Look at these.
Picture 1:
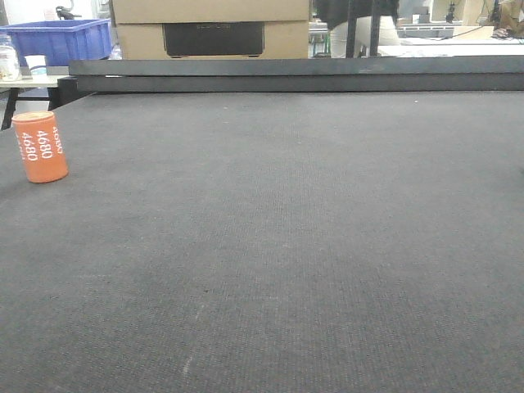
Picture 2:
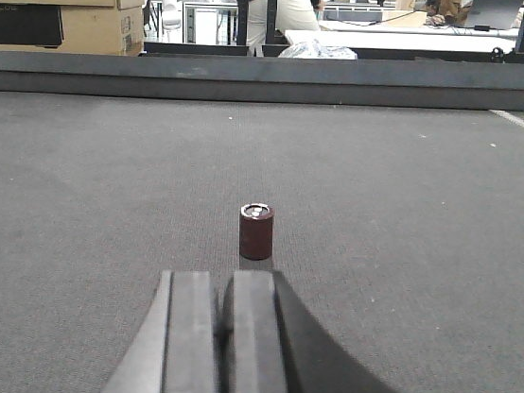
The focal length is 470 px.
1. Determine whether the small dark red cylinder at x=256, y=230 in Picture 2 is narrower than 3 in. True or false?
True.
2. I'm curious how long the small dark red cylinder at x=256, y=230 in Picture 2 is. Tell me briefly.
Around 1.9 in, longest side.
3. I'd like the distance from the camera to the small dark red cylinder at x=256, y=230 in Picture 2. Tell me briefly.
That's 15.3 in.
